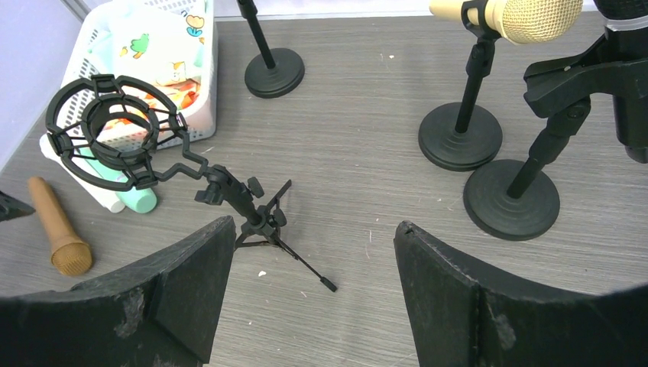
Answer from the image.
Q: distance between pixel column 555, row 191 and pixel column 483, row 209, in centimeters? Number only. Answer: 8.8
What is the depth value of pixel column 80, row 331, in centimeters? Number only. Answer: 5.5
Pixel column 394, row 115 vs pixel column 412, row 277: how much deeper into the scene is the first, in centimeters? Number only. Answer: 39.7
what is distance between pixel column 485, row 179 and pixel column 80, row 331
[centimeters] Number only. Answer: 45.1
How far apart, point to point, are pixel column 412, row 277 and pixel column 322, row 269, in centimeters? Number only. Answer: 31.9
